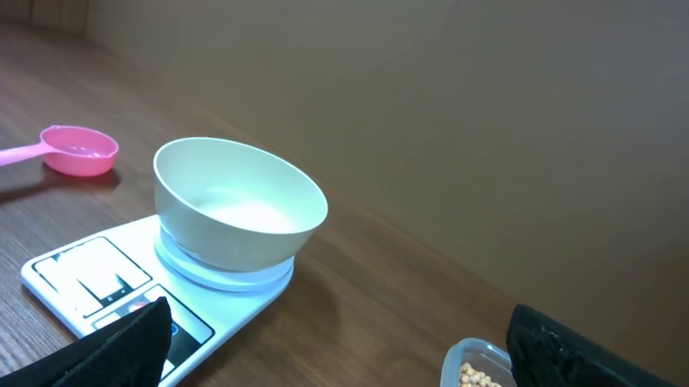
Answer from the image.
Q1. Is the scale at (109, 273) positioned to the left or right of the gripper in this frame?
A1. left

Q2. How much farther forward along the approach axis is the bowl at (242, 205) than the fingertips?
A2. 28.4 cm

Q3. Going 20 cm along the direction the fingers point: short of the scale still?
A3. no

